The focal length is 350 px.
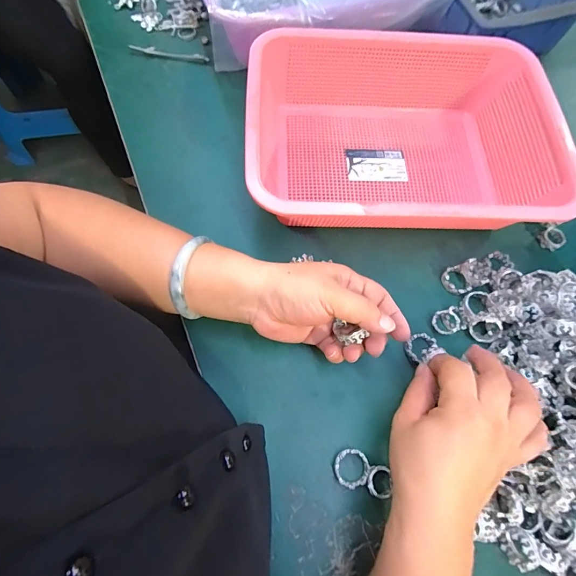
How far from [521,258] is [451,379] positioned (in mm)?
209

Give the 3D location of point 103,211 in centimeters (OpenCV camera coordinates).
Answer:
(-15.0, -6.3, 27.8)

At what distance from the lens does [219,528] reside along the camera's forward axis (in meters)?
0.183

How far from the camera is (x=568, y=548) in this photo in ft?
0.895

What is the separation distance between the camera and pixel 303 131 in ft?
1.318

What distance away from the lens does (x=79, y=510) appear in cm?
14.4

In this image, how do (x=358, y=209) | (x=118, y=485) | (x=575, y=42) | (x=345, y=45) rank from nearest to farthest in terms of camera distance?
1. (x=118, y=485)
2. (x=358, y=209)
3. (x=345, y=45)
4. (x=575, y=42)

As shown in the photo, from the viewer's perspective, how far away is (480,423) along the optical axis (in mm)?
231

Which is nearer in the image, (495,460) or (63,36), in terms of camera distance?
(495,460)

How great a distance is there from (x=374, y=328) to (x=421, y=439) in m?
0.077

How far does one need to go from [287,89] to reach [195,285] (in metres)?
0.276

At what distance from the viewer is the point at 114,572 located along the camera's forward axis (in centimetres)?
14.1

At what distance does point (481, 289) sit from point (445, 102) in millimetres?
237

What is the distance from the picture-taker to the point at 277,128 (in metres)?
0.389

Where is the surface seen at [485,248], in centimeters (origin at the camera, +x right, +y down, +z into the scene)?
(20.8, -4.4, 37.5)

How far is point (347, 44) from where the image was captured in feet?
1.171

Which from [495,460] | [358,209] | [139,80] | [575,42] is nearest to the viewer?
[495,460]

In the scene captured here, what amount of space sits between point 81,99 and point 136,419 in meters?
1.135

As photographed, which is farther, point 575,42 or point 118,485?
point 575,42

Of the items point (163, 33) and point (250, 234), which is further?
point (163, 33)

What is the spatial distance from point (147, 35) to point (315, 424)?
0.511 m

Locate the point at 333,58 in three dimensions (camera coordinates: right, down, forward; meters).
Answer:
(0.049, -0.252, 0.370)

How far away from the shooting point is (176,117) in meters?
0.401
